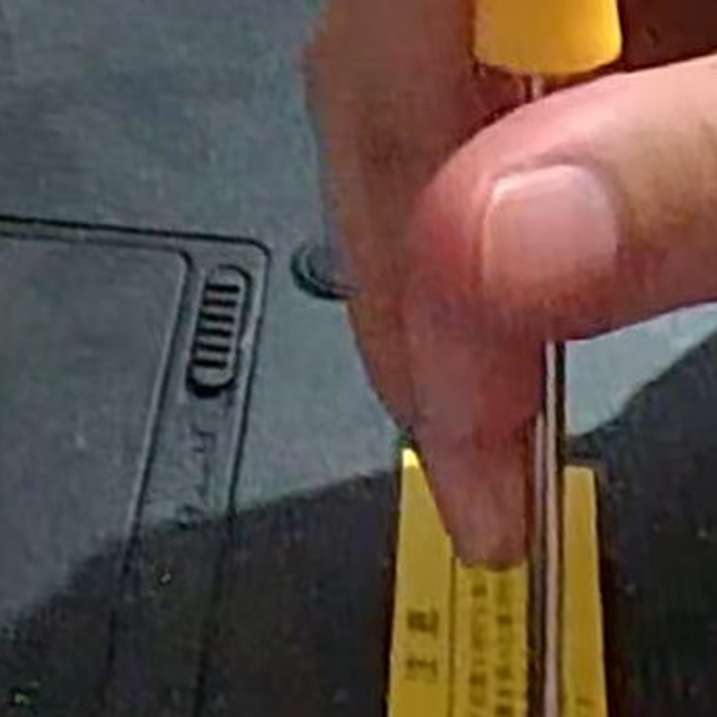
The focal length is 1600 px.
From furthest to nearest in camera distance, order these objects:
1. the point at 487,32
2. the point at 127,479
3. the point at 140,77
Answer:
1. the point at 140,77
2. the point at 127,479
3. the point at 487,32

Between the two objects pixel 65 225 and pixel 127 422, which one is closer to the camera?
pixel 127 422

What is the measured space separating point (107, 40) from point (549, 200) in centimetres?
17.9

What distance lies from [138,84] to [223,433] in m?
0.078

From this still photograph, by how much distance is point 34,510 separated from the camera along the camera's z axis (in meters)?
0.205

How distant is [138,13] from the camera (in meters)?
0.278

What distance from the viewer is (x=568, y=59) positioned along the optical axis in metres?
0.118

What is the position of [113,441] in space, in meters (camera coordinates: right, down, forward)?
(-0.033, 0.011, 0.214)

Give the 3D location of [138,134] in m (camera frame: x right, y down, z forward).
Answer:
(-0.036, -0.037, 0.258)

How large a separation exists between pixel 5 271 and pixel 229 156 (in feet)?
0.141

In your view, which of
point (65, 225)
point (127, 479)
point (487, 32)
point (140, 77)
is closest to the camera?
point (487, 32)

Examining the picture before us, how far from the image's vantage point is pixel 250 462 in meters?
0.214

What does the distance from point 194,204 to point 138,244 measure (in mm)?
12

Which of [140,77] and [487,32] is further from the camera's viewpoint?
[140,77]

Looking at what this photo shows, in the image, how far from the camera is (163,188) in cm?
24.9

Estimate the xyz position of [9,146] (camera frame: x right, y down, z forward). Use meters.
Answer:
(-0.056, -0.034, 0.254)

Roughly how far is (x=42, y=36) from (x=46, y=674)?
0.419 feet

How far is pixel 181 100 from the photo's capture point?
26.4cm

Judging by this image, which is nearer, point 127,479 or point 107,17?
point 127,479

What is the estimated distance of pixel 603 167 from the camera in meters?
0.113

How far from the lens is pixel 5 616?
0.638 feet

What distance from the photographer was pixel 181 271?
23.6 centimetres
